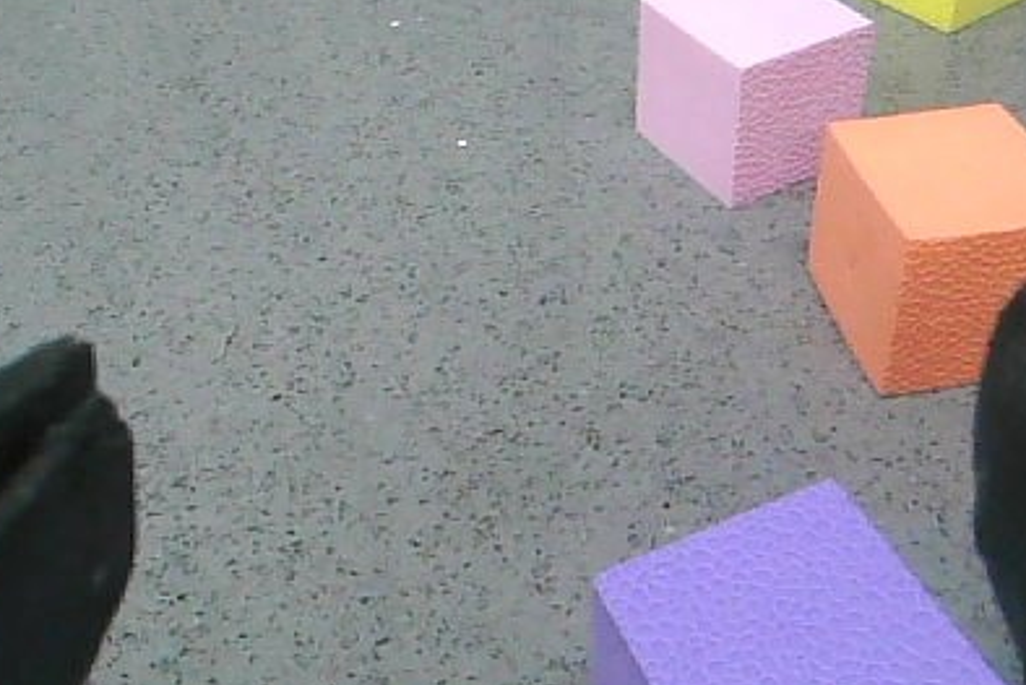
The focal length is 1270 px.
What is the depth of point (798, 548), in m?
0.266
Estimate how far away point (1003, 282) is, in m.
0.364
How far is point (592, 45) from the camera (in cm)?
55.8
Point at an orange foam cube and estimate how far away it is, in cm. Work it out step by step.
Pixel: (946, 207)
Edge pixels: (941, 111), (973, 381)
Size in pixels = sqrt((973 - 941)^2 + (381 - 111)^2) = 272 px
True size: about 8.2 cm
Distance = focal length * true size / size in pixels = 1270 * 8.2 / 272 = 38.3 cm
